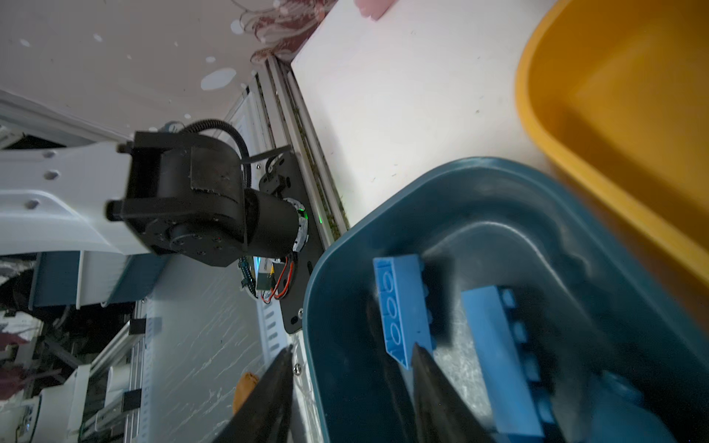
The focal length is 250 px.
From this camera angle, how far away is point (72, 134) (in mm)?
424

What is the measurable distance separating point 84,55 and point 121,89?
5.2 centimetres

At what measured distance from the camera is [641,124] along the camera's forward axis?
0.14 m

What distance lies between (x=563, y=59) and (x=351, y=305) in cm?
19.6

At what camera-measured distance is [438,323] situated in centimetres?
17.7

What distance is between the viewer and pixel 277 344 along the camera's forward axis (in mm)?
268

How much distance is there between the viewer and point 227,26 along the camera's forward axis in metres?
0.38

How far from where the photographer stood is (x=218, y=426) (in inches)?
11.87

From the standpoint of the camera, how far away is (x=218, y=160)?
7.49 inches

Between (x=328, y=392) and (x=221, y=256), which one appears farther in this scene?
(x=221, y=256)

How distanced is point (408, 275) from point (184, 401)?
1.336 feet

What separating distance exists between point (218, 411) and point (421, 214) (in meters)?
0.34

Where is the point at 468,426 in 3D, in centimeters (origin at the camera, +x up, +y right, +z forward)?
(-4.7, 2.9, 6.1)

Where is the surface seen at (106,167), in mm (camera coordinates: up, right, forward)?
(32, -161, 163)

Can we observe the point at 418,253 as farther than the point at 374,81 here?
No

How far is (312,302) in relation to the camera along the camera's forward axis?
17.4cm

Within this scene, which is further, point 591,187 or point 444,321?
point 444,321
